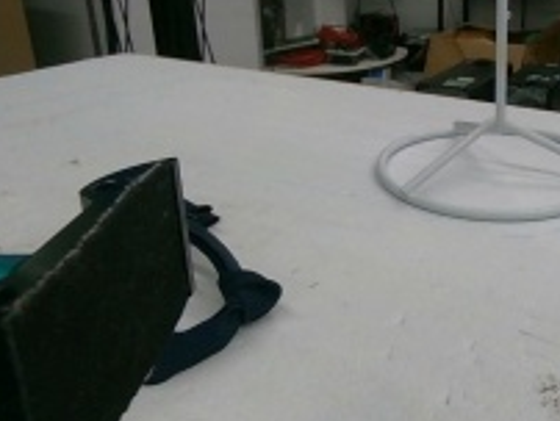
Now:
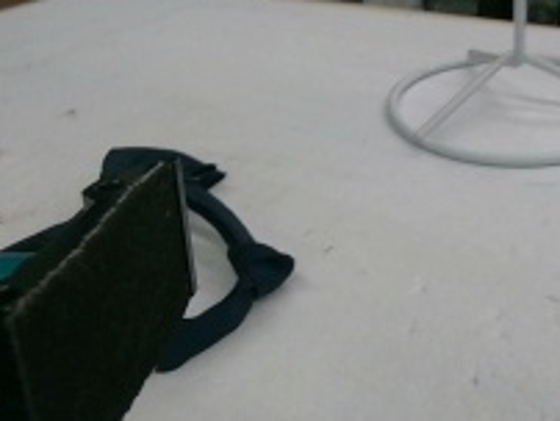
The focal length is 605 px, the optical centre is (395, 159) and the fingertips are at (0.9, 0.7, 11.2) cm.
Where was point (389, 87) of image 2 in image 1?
[379, 150]
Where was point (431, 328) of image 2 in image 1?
[407, 354]
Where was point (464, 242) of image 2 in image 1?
[442, 282]
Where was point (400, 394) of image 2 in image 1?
[375, 410]
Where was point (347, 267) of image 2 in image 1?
[331, 300]
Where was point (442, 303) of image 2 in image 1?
[419, 333]
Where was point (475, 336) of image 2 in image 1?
[449, 362]
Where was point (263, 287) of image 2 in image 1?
[250, 312]
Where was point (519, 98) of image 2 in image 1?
[500, 164]
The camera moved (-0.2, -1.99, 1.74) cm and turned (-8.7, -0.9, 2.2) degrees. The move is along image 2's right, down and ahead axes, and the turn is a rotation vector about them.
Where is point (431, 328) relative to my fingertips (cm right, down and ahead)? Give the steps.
In image 1: (407, 354)
Lens distortion: small
Without the rotation = (407, 354) rotated by (8.7, 0.9, -2.2) degrees = (421, 256)
Shift in y = 256 - 328 = -72 px
Pixels from centre = 256 - 159 = 97 px
Depth = (focal length × move down - pixels from centre × move ahead) / shift = (605 × (-1.99) - 97 × 1.74) / (-72) = (-1203.95 - 168.78) / (-72) = -1372.73 / (-72) = 19.1 cm
Right of the camera = (x - centre x) × depth / focal length = (431 - 395) × 19.1 / 605 = 1.1 cm
Down from the camera = (y - centre y) × depth / focal length = (328 - 159) × 19.1 / 605 = 5.3 cm
Offset = (right, down, depth) - fingertips = (1.1, 5.3, 19.1) - (0.9, 0.7, 11.2) = (0.2, 4.6, 7.9) cm
Is that point where the fingertips would close? no
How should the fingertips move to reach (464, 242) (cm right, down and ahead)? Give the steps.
In image 1: (442, 282)
Lens distortion: small
Without the rotation = (442, 282) rotated by (8.7, 0.9, -2.2) degrees = (453, 187)
Shift in y = 187 - 242 = -55 px
Pixels from centre = 187 - 159 = 28 px
Depth = (focal length × move down - pixels from centre × move ahead) / shift = (605 × (-1.99) - 28 × 1.74) / (-55) = (-1203.95 - 48.72) / (-55) = -1252.67 / (-55) = 22.8 cm
Right of the camera = (x - centre x) × depth / focal length = (464 - 395) × 22.8 / 605 = 2.6 cm
Down from the camera = (y - centre y) × depth / focal length = (242 - 159) × 22.8 / 605 = 3.1 cm
Offset = (right, down, depth) - fingertips = (2.6, 3.1, 22.8) - (0.9, 0.7, 11.2) = (1.7, 2.4, 11.6) cm
Is that point where the fingertips would close? no
